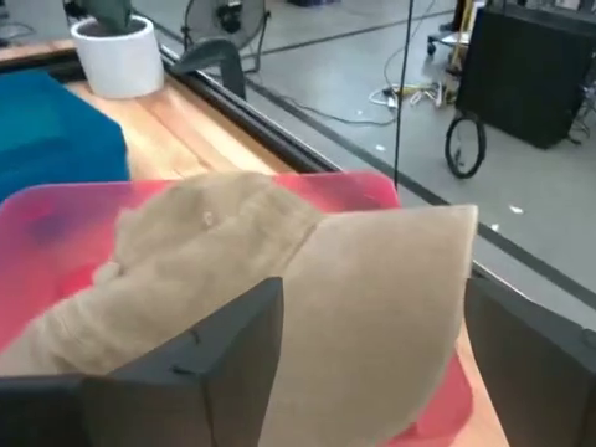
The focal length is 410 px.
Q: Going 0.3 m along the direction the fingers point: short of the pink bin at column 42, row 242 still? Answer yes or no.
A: No.
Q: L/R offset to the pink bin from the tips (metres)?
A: Left 0.210 m.
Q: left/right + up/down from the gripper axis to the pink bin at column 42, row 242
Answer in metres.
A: Left 0.210 m and down 0.050 m.
